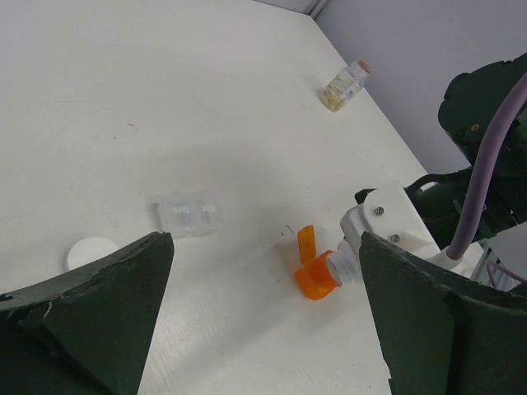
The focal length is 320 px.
- 30 mm forward along the gripper axis — would that still leave it short of the white disc @ column 88, row 250?
A: No
B: Yes
- B
- State the lateral offset of the white disc @ column 88, row 250 with respect to the gripper tips.
A: left 143 mm
B: right 143 mm
- A
